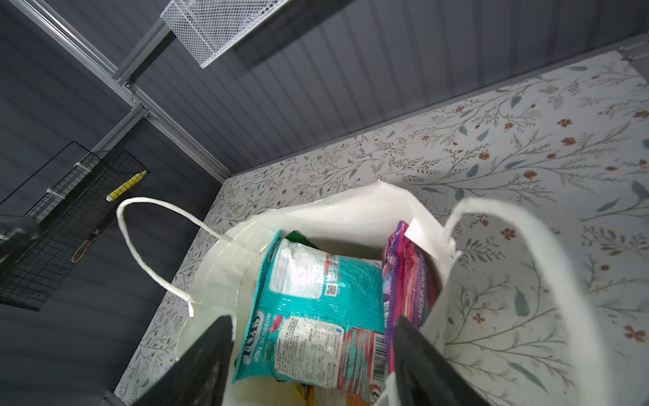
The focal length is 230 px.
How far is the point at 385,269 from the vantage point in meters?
0.205

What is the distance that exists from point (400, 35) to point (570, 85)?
0.314 metres

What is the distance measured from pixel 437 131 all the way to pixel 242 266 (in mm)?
484

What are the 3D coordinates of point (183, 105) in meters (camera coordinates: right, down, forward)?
(-0.446, -0.297, 0.785)

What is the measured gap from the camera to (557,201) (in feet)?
1.054

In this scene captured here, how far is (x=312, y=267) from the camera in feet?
0.786

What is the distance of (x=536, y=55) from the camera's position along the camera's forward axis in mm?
463

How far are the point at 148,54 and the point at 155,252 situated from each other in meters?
0.571

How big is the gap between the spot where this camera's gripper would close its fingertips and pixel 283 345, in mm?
140

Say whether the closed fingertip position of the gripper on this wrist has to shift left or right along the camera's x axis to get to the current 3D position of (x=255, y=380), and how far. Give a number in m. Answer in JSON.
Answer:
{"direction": "left", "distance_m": 0.054}

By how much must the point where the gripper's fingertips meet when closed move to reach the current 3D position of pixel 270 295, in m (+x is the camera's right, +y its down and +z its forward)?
(-0.042, 0.042, 0.136)

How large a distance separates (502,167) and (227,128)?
790mm

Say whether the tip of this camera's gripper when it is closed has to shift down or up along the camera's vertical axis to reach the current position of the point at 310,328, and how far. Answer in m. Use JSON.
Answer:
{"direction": "down", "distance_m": 0.062}

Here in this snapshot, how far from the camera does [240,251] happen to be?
0.262 metres

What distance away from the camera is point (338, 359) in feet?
0.640

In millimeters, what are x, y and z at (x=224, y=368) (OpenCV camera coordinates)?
(-32, 59, 83)

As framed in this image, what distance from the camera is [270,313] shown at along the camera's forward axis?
0.731 ft

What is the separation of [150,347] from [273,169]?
1.978 feet

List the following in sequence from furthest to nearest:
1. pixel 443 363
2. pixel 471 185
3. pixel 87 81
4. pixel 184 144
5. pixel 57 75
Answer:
pixel 184 144 → pixel 87 81 → pixel 57 75 → pixel 471 185 → pixel 443 363

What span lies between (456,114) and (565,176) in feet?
0.754

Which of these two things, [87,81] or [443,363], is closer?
[443,363]

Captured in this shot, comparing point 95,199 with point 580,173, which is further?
point 95,199

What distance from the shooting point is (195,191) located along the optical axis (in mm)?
920

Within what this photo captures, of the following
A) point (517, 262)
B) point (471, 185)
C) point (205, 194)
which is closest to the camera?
point (517, 262)

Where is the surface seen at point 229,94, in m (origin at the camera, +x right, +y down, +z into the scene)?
(-0.258, -0.299, 0.705)

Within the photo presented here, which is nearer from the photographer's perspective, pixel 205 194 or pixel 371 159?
pixel 371 159

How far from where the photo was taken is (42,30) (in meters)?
0.623
